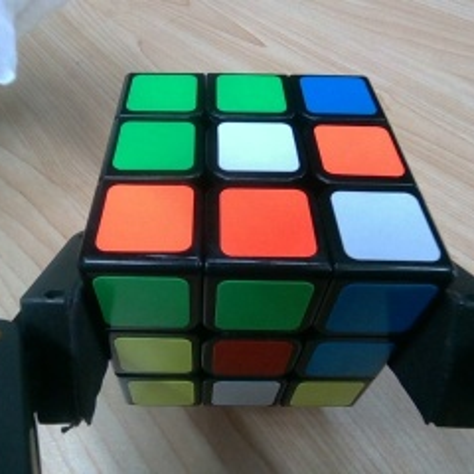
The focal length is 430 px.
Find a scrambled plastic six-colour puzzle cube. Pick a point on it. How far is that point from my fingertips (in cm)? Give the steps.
Where the fingertips would meet: pixel (232, 269), depth: about 11.2 cm
Scrambled plastic six-colour puzzle cube: pixel (259, 237), depth: about 7.0 cm
Ahead = object depth - fingertip depth = 7.0 - 11.2 = -4.2 cm
Right of the fingertips: about 0.1 cm
Down from the fingertips: about -0.8 cm
Straight-line distance = sqrt(ahead^2 + right^2 + down^2) = sqrt((-4.2)^2 + 0.1^2 + (-0.8)^2) = 4.3 cm
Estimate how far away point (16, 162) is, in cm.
20.0
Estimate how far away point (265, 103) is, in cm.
9.0
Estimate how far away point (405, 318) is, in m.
0.075
